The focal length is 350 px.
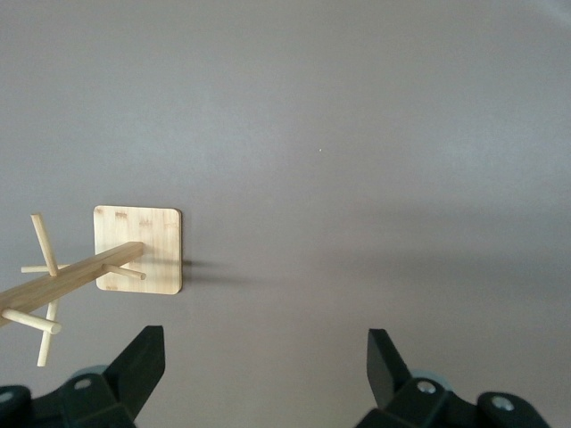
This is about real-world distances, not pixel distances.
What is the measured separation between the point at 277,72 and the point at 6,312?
19.51 inches

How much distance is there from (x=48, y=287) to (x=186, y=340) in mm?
307

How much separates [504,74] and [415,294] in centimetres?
40.2

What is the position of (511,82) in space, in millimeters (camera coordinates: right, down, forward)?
(372, -226, 570)

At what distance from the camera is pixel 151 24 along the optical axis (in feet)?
1.937

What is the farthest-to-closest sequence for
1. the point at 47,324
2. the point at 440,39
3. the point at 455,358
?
the point at 455,358 → the point at 440,39 → the point at 47,324

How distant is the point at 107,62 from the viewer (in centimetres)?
60.2

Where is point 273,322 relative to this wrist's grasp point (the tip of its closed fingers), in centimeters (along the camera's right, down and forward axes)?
(-1.7, 13.1, 47.4)

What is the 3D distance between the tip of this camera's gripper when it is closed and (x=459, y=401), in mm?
86

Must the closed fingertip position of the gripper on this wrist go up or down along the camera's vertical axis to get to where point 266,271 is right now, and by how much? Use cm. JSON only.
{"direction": "down", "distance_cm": 3.5}

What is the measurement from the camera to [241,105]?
59.8cm

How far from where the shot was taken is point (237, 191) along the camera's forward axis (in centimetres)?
61.4

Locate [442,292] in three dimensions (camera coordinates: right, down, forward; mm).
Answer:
(276, 133, 614)

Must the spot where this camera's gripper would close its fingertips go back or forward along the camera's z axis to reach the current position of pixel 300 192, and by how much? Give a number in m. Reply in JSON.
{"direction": "forward", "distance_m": 0.445}

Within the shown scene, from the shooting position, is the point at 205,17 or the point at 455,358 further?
the point at 455,358

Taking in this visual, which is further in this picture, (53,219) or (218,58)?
(53,219)

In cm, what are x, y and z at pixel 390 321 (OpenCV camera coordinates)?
(18.5, 18.8, 62.5)

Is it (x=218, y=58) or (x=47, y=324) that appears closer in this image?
(x=47, y=324)

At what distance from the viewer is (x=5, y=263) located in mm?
654

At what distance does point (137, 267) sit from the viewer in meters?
0.631

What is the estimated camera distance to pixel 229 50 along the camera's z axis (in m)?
0.588

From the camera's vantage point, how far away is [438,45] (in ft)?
1.869

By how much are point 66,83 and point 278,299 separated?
21.32 inches

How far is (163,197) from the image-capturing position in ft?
2.041

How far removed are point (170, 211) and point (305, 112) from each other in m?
0.294

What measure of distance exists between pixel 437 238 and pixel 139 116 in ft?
1.863

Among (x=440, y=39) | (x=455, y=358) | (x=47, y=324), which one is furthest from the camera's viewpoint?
(x=455, y=358)
